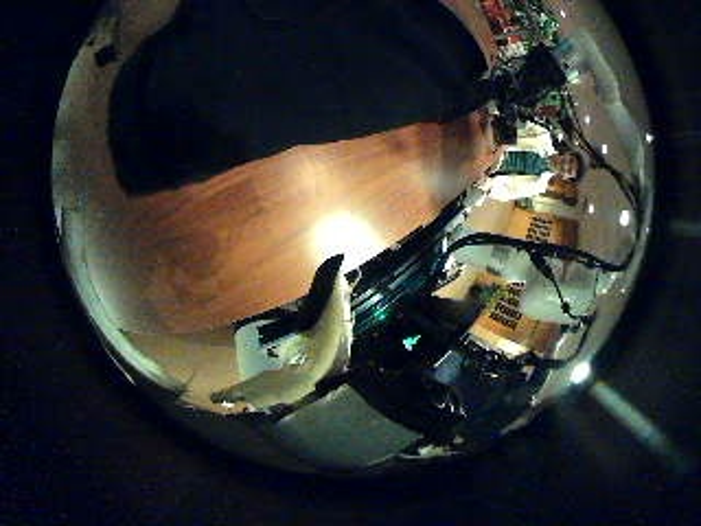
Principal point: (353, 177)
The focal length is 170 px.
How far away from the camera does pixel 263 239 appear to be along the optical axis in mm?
126

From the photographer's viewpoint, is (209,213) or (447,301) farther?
(447,301)

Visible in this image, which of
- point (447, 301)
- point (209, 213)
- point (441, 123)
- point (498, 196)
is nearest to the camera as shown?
point (209, 213)

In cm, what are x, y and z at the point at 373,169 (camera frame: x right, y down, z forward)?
(2.2, -0.8, 17.6)

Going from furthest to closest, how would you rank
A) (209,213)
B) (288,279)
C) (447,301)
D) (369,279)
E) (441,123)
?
1. (447,301)
2. (369,279)
3. (441,123)
4. (288,279)
5. (209,213)

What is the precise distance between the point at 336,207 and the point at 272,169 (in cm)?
6.8

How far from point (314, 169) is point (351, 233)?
7.9 centimetres

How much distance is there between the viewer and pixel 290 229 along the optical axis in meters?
0.14

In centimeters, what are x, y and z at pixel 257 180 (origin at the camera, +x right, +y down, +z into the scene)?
(-7.5, 0.3, 11.9)

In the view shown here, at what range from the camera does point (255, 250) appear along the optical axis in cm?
12.2

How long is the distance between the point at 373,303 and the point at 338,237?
0.779 ft

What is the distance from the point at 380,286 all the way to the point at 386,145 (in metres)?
0.27

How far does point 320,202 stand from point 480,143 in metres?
0.40

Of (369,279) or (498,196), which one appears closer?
(369,279)

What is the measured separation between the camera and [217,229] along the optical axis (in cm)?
10.5

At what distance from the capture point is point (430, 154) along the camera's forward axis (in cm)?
22.5

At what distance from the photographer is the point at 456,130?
0.26 m

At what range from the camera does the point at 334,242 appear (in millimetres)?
161

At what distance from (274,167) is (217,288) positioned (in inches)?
5.00

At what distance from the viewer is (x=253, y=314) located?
121mm

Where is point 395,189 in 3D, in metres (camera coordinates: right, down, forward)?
(0.051, 0.015, 0.196)

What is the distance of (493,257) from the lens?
28.7cm
